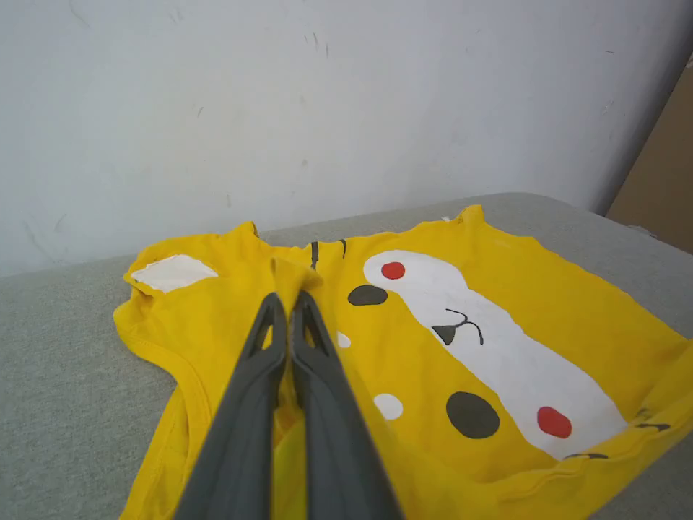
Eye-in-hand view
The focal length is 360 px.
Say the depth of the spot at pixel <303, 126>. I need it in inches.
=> 20.6 inches
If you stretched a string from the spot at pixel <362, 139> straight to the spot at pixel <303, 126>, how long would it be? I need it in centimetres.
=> 10.9 centimetres
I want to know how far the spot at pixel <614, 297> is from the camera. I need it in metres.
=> 0.346 metres
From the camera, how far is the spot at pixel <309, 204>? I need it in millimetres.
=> 605 millimetres
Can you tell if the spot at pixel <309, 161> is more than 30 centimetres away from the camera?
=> yes
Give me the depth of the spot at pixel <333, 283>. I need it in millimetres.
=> 320 millimetres
